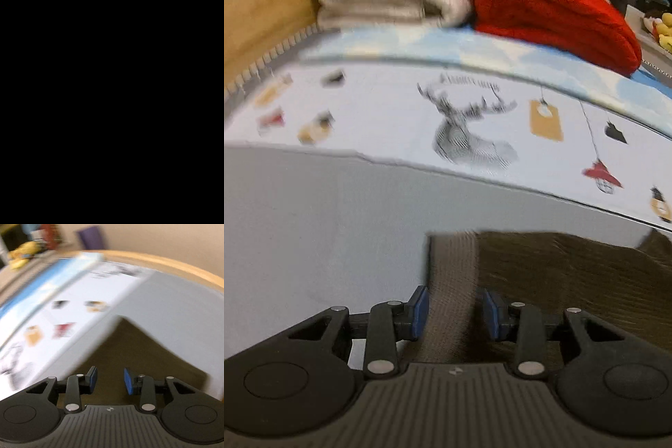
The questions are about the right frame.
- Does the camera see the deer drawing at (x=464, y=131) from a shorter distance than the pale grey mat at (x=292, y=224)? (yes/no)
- No.
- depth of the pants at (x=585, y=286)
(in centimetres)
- 22.6 centimetres.
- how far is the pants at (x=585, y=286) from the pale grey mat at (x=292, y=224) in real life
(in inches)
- 13.5 inches.
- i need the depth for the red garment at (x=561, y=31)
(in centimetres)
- 55.1 centimetres.
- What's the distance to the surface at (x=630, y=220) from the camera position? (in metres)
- 0.316 metres.
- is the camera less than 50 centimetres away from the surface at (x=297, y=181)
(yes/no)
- Yes.
